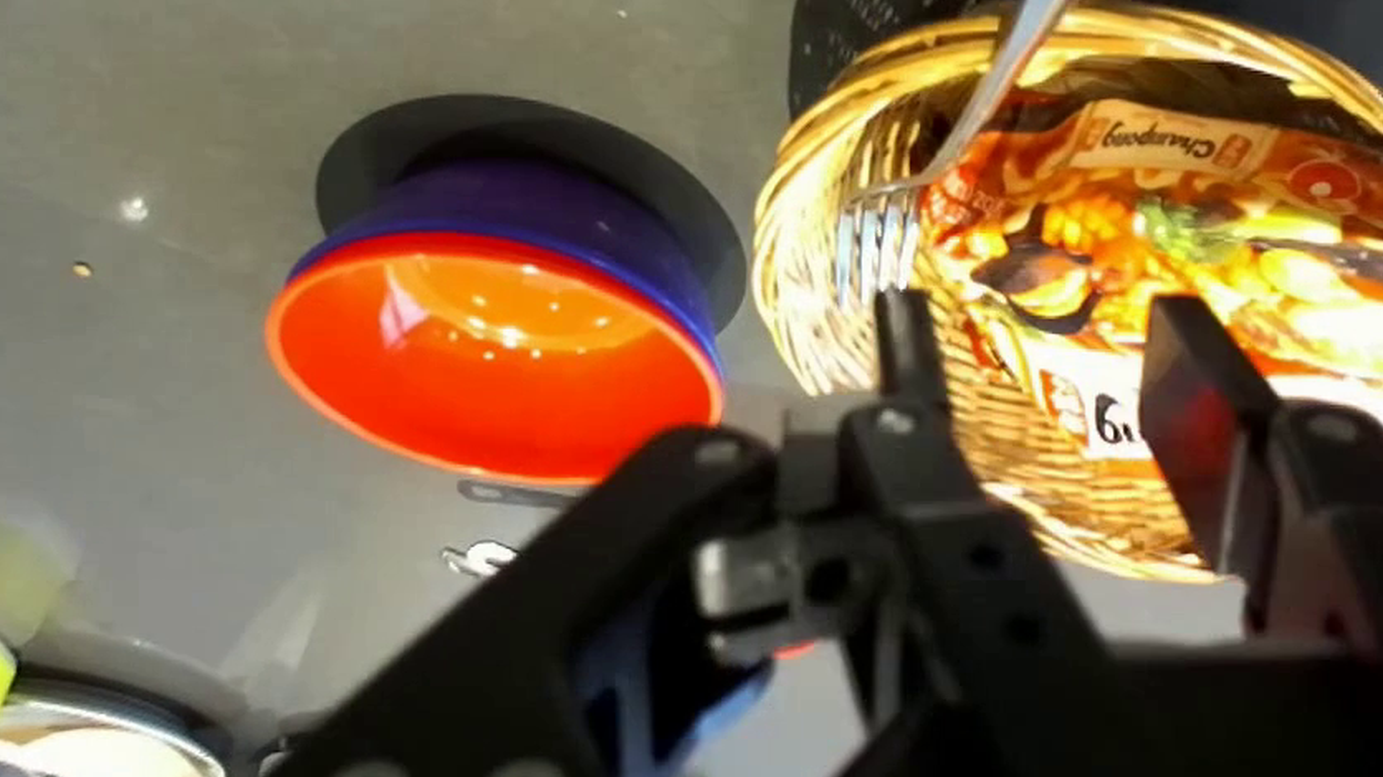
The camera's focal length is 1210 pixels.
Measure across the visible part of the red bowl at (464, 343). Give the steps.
Actual size ~ 14.1 cm
Edge pixels: (266, 322), (722, 393)
Size in the image = sqrt((722 - 266)**2 + (393 - 322)**2) = 461 px
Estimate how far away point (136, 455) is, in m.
0.570
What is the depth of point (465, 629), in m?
0.094
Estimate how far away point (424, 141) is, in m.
0.380
